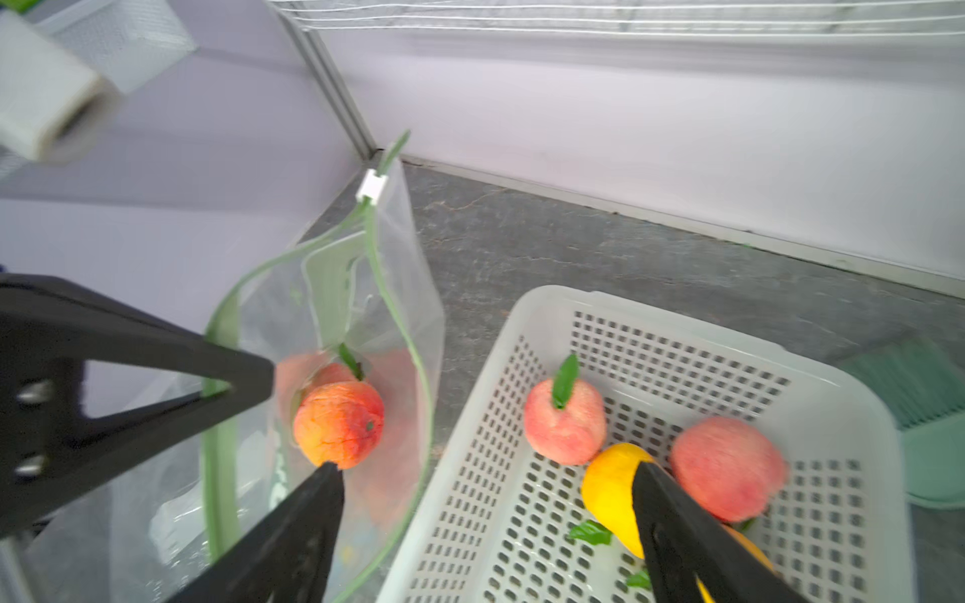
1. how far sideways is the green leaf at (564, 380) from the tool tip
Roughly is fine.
Approximately 3 inches to the right.
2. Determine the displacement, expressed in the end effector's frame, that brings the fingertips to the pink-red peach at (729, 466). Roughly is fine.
Shift 7 inches to the right, 5 inches down and 4 inches forward.
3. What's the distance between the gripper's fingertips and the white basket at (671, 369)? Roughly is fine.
About 10 inches from the white basket at (671, 369).
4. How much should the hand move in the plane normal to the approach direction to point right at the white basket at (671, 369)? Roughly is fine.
In the gripper frame, pointing the fingers straight at the white basket at (671, 369) calls for a shift of 6 inches to the right and 4 inches down.
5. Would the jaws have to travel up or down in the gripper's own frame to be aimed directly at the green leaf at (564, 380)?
In the end effector's frame, pointing straight at the green leaf at (564, 380) requires the gripper to move down.
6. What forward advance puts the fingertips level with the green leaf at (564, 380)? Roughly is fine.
7 inches or so.
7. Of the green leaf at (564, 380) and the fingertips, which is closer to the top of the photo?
The green leaf at (564, 380) is closer to the top edge than the fingertips.
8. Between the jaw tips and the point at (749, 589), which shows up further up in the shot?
In the shot, the jaw tips appear further up.
